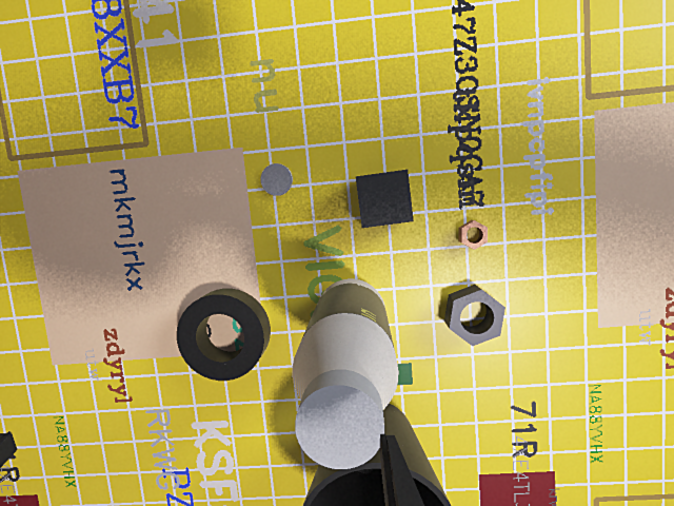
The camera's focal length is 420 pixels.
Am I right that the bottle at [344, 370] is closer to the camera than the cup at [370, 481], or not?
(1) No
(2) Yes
2
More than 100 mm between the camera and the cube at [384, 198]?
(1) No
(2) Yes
2
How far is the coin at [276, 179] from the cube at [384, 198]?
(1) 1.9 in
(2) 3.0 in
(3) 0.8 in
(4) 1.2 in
2
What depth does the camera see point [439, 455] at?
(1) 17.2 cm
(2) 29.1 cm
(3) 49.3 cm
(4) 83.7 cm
2
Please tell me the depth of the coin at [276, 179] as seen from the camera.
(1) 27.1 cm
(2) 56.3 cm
1
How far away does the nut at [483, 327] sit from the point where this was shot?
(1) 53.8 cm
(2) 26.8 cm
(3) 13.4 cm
2
